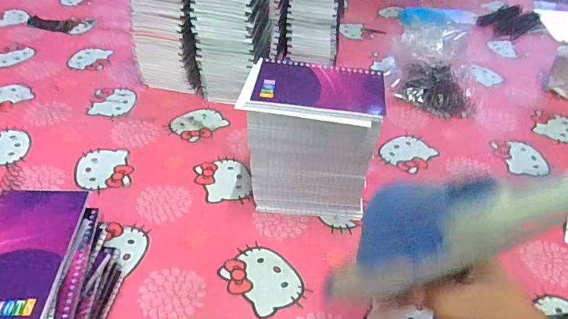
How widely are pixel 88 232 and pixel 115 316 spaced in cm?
8.7

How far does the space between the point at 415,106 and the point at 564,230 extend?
28.5cm

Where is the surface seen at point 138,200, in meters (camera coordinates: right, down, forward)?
(-0.183, 0.051, 0.529)

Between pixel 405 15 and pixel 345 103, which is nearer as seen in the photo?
pixel 345 103

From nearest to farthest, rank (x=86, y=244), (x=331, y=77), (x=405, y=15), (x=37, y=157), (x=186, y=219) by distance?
(x=86, y=244) < (x=331, y=77) < (x=186, y=219) < (x=37, y=157) < (x=405, y=15)

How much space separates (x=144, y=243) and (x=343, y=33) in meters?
0.641

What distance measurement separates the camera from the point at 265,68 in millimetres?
450

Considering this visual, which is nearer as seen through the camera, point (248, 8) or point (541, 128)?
point (248, 8)

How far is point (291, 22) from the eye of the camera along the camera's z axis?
76.6cm

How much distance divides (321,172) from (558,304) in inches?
11.28

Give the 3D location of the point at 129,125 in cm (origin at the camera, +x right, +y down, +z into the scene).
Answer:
(-23.5, -5.2, 63.9)

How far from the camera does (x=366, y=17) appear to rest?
100.1 centimetres

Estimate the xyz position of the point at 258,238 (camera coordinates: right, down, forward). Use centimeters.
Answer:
(-2.9, 9.2, 49.3)

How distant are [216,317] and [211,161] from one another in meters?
0.233

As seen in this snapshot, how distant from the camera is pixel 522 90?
0.777 metres

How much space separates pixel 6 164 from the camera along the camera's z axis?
1.865 ft

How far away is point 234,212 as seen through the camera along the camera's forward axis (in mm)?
521

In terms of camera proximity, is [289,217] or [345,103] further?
[289,217]

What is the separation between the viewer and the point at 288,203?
50.4 centimetres

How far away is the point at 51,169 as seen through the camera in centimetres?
55.5

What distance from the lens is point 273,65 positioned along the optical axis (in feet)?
1.498

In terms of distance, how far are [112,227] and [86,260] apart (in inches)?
4.24

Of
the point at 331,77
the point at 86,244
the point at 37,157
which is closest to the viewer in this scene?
the point at 86,244
